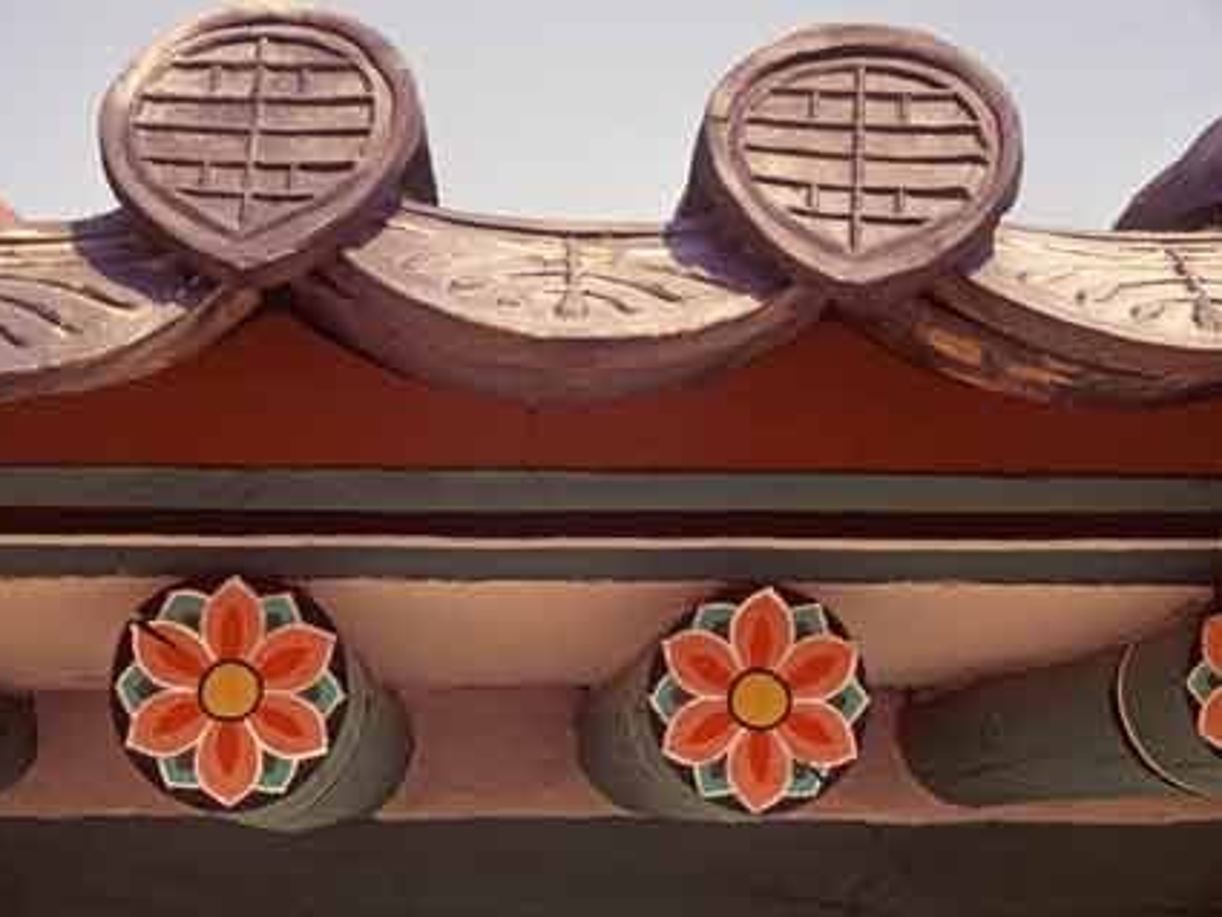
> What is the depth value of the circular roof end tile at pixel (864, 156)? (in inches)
42.2 in.
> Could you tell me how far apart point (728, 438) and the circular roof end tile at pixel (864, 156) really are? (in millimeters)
It comes to 182 mm.
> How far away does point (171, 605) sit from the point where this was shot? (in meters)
Point (171, 605) sits about 1.235 m away.
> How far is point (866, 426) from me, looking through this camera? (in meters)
Estimated at 1.193 m.
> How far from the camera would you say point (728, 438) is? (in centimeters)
Around 118.8 cm.
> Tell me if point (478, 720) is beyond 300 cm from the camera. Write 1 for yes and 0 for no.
0
